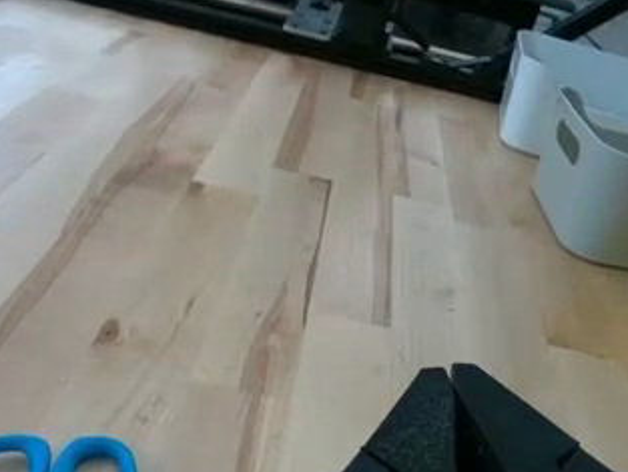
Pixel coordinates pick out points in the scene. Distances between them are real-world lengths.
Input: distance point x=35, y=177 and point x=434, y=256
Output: 241 millimeters
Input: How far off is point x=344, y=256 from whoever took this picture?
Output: 386 millimeters
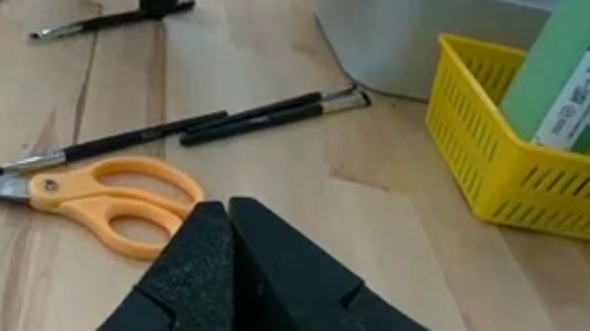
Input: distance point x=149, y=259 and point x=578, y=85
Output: 210 millimeters
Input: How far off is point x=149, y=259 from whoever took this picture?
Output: 269 millimeters
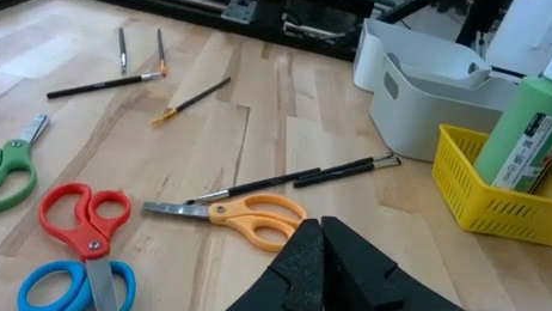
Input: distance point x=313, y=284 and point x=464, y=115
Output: 392 millimeters
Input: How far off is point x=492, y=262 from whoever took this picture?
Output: 318 millimeters
